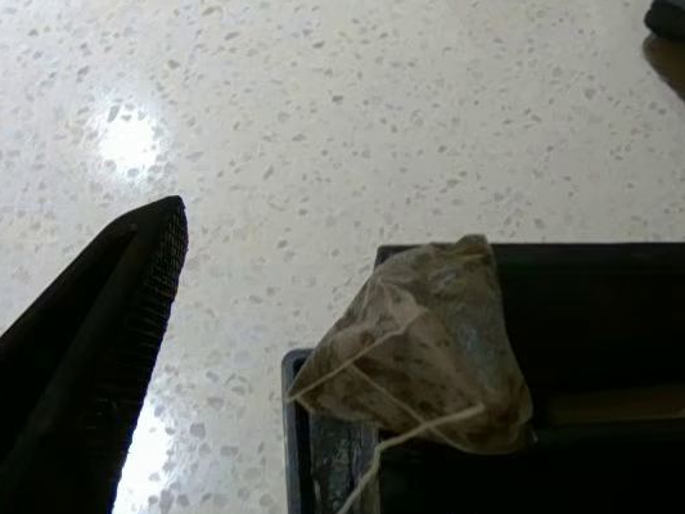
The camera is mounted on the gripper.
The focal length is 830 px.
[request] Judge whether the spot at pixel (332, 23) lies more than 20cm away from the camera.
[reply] Yes.
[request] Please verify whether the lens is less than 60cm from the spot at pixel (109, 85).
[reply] Yes.
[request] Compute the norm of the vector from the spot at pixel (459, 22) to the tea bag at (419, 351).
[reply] The distance is about 20.7cm.
